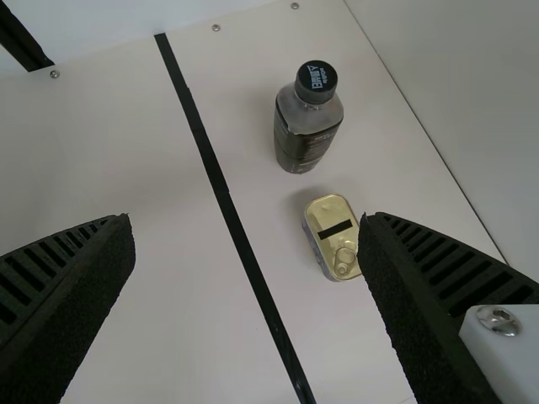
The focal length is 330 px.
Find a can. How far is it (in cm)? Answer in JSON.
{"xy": [330, 225], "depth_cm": 39.1}
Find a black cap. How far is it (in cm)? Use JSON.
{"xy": [315, 84], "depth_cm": 30.9}
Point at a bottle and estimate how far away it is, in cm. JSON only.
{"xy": [309, 113], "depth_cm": 33.3}
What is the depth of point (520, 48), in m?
0.322
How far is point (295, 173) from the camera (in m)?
0.457
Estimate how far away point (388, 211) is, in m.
0.448
